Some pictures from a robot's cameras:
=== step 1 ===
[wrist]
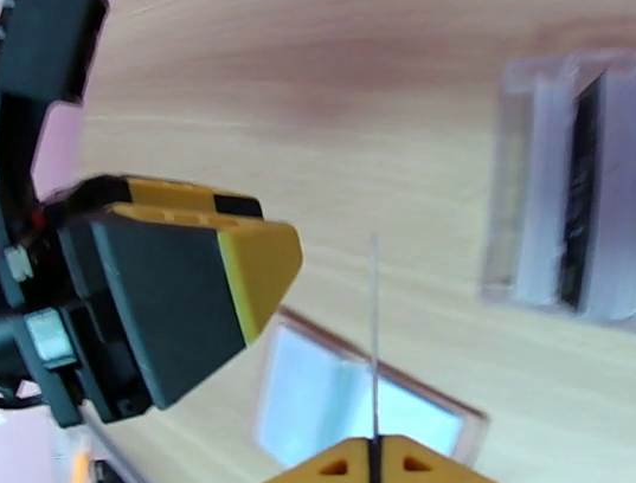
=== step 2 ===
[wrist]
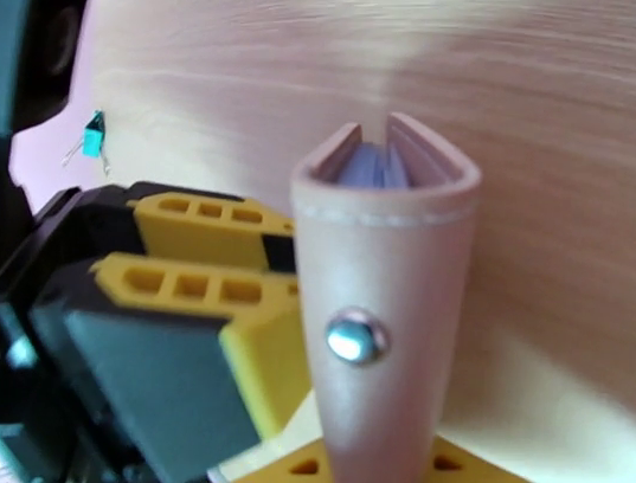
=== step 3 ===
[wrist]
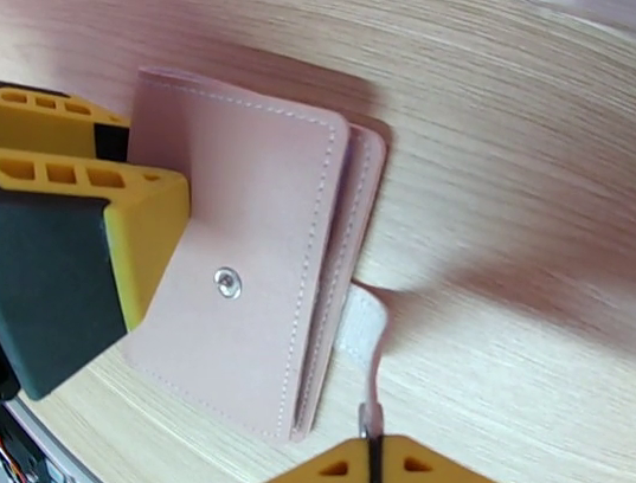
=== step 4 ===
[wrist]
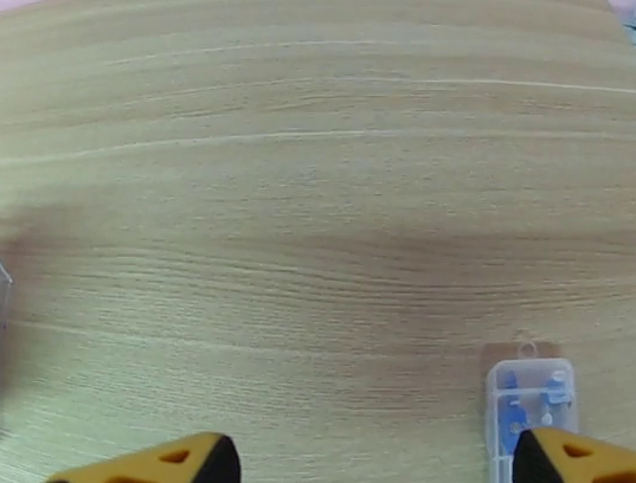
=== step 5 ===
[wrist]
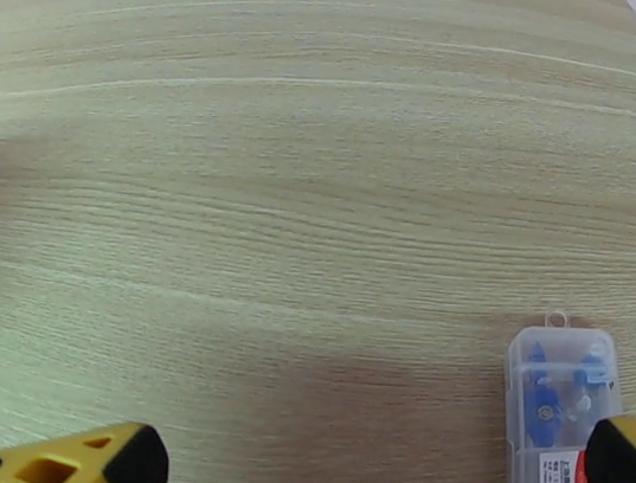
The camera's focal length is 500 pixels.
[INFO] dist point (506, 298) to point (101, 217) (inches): 6.9
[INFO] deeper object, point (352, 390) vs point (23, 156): point (23, 156)
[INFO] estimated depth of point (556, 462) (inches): 5.2
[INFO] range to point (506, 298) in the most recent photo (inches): 7.3
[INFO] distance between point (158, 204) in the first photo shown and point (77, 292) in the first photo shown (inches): 2.8
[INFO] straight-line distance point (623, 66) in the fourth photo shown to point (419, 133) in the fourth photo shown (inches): 7.5
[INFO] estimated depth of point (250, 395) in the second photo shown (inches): 4.2
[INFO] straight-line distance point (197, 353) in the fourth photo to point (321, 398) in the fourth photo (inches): 2.5
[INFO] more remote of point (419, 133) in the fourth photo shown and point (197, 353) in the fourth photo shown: point (419, 133) in the fourth photo shown
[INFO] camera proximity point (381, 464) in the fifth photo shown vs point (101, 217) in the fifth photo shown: point (381, 464) in the fifth photo shown
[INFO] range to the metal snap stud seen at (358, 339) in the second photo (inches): 2.1
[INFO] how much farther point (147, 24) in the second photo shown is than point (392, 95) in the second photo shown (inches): 6.6
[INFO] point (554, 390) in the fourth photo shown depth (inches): 7.8
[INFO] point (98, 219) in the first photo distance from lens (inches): 5.0
